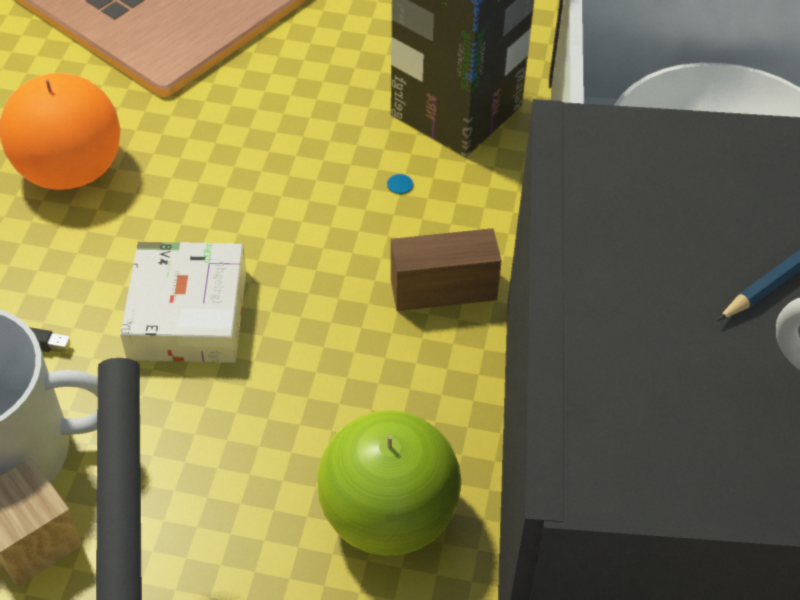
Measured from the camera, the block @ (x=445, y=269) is eighty-five centimetres away.
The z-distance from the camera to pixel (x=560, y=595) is sixty-two centimetres.
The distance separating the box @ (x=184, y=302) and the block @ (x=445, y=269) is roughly seventeen centimetres.
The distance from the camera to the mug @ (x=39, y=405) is seventy-five centimetres.
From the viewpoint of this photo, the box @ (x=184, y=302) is eighty-five centimetres away.
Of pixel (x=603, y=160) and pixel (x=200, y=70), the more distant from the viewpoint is pixel (x=200, y=70).
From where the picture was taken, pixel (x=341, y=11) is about one hundred seven centimetres away.
